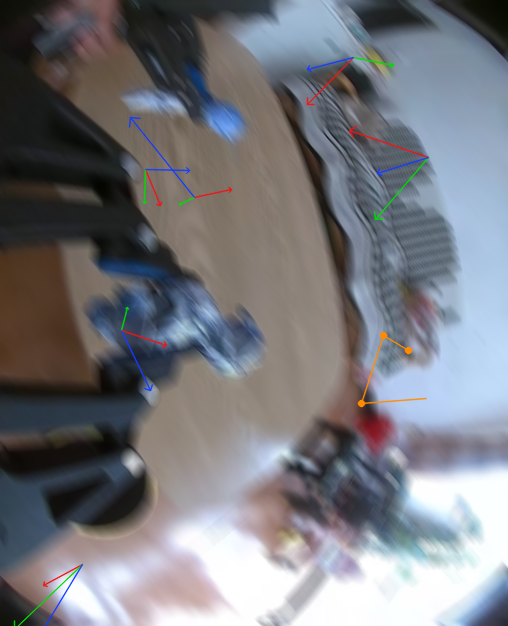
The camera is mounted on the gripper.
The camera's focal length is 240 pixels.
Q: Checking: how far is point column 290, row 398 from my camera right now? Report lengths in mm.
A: 395 mm
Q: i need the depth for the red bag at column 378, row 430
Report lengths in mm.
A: 1849 mm
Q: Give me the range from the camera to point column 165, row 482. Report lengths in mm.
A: 213 mm
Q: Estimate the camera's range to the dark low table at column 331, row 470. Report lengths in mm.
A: 934 mm
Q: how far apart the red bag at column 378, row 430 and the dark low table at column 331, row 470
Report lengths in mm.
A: 1275 mm
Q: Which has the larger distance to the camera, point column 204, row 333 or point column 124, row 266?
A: point column 204, row 333
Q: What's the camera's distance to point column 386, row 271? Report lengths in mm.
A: 1012 mm
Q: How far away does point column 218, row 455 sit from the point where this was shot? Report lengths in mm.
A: 273 mm
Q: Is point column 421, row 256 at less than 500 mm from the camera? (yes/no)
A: no
